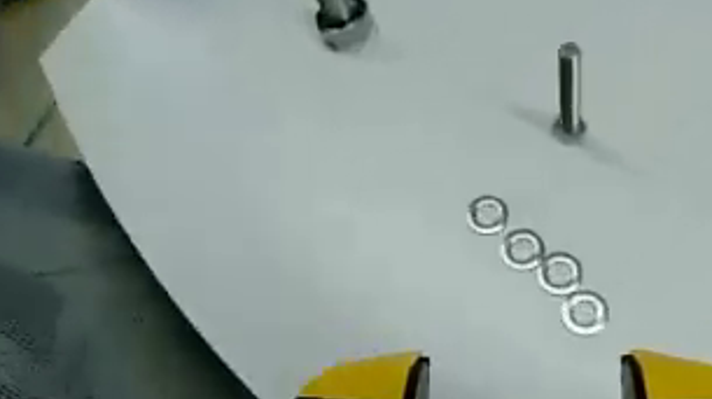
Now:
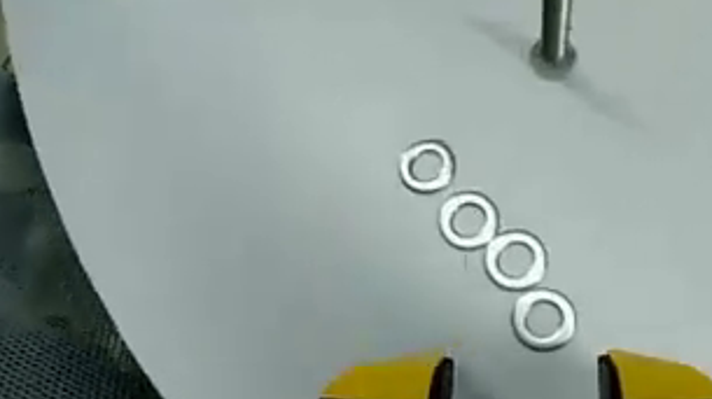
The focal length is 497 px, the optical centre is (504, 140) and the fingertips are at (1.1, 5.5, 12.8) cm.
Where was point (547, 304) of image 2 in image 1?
[586, 303]
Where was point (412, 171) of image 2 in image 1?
[476, 220]
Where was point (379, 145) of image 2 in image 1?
[446, 211]
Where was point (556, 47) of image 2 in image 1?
[572, 123]
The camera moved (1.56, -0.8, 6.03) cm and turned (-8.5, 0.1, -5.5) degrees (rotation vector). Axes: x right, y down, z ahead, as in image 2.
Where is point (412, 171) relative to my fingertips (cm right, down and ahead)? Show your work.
Same point in image 1: (476, 220)
Lens distortion: small
With the camera's turn undone = (476, 220) rotated by (8.5, -0.1, 5.5) degrees = (472, 143)
Parallax in x = 472 - 412 = 60 px
Pixels from centre = 472 - 504 = -32 px
Depth = (focal length * move right - pixels from centre * move ahead) / parallax = (497 * 1.56 - (-32) * 6.03) / 60 = (775.32 - (-192.96)) / 60 = 968.28 / 60 = 16.1 cm
Right of the camera = (x - centre x) * depth / focal length = (412 - 504) * 16.1 / 497 = -3.0 cm
Down from the camera = (y - centre y) * depth / focal length = (171 - 140) * 16.1 / 497 = 1.0 cm
From the fingertips = (right, down, depth) - fingertips = (-3.0, 1.0, 16.1) - (1.1, 5.5, 12.8) = (-4.1, -4.5, 3.3) cm
Would the fingertips close on that exact spot? no
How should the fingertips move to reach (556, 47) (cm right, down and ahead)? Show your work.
Same point in image 1: (572, 123)
Lens distortion: small
With the camera's turn undone = (572, 123) rotated by (8.5, -0.1, 5.5) degrees = (577, 55)
Parallax in x = 577 - 556 = 21 px
Pixels from centre = 577 - 504 = 73 px
Depth = (focal length * move right - pixels from centre * move ahead) / parallax = (497 * 1.56 - 73 * 6.03) / 21 = (775.32 - 440.19) / 21 = 335.13 / 21 = 16.0 cm
Right of the camera = (x - centre x) * depth / focal length = (556 - 504) * 16.0 / 497 = 1.7 cm
Down from the camera = (y - centre y) * depth / focal length = (47 - 140) * 16.0 / 497 = -3.0 cm
From the fingertips = (right, down, depth) - fingertips = (1.7, -3.0, 16.0) - (1.1, 5.5, 12.8) = (0.6, -8.5, 3.2) cm
Would the fingertips close on that exact spot? no
